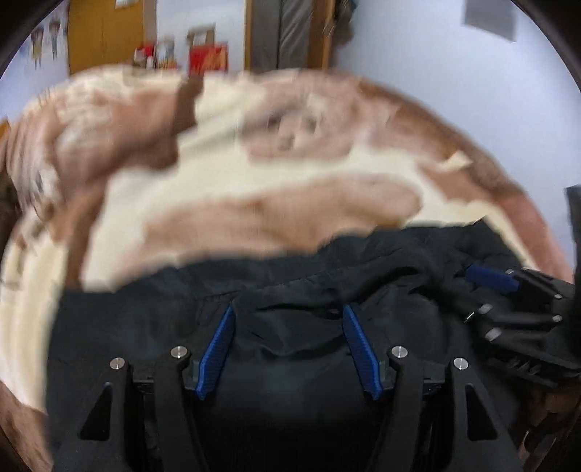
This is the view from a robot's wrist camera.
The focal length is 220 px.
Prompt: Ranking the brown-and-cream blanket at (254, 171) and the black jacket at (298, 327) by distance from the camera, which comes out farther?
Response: brown-and-cream blanket

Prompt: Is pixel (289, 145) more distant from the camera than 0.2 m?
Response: Yes.

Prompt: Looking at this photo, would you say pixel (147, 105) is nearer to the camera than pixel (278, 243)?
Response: No.

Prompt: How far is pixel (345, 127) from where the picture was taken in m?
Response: 0.408

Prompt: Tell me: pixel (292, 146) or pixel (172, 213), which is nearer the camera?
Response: pixel (172, 213)

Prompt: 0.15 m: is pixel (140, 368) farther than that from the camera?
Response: No.

